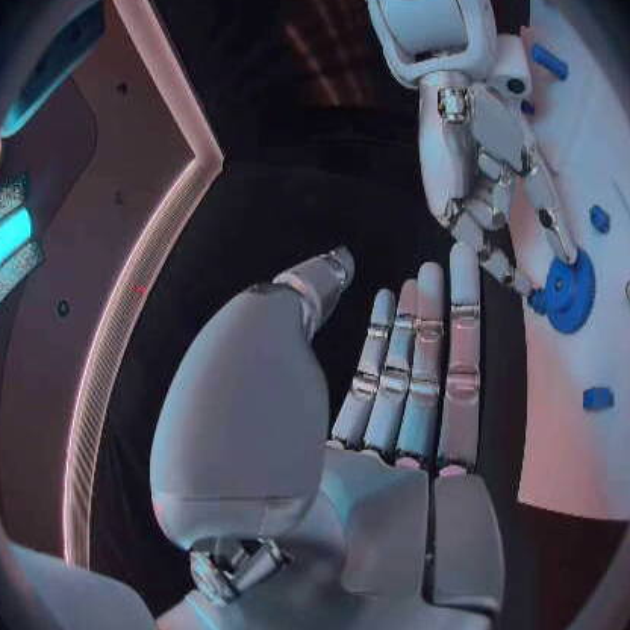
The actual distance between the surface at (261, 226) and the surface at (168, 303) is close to 24.1 inches.
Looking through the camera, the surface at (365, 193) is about 32.3 inches away.
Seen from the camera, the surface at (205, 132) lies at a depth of 47.0 inches.
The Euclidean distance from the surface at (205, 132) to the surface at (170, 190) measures 17.7 inches.
